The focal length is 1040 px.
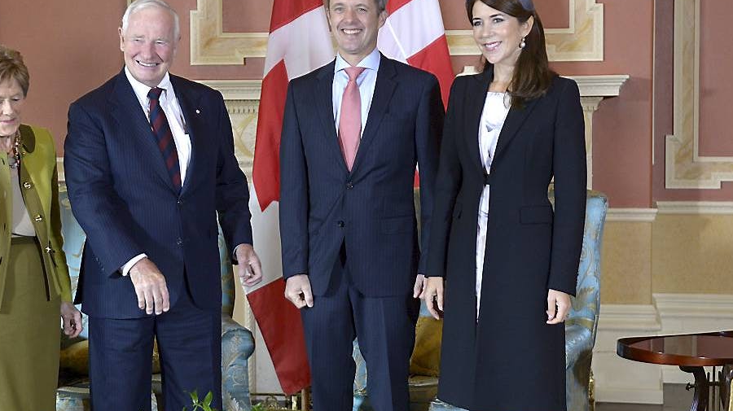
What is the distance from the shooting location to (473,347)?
8.63ft

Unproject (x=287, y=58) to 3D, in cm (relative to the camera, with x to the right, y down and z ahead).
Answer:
(-30, -55, 390)

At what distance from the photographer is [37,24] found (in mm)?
5153

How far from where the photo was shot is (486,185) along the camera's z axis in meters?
2.62

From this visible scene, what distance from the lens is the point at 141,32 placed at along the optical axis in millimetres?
2688

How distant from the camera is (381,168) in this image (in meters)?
2.78

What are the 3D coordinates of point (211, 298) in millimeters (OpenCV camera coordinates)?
(-425, 254, 2830)

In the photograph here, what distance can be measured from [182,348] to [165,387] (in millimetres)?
138

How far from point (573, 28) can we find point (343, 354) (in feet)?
8.12

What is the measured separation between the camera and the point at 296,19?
3946 mm

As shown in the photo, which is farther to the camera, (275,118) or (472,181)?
(275,118)

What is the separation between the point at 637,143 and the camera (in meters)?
4.82

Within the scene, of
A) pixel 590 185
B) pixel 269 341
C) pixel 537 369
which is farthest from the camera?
pixel 590 185

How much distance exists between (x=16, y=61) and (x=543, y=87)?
4.49ft

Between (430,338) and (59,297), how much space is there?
1.22 m

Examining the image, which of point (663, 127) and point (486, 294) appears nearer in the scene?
point (486, 294)

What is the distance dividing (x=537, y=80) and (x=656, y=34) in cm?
285

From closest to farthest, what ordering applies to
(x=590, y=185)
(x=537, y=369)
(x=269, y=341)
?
1. (x=537, y=369)
2. (x=269, y=341)
3. (x=590, y=185)

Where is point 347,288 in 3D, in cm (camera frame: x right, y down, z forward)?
(-5, 22, 281)

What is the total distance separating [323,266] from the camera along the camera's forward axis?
110 inches

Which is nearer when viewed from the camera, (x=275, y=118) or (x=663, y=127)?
(x=275, y=118)

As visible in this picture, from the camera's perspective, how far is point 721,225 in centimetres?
515

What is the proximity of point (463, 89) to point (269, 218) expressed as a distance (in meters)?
1.21
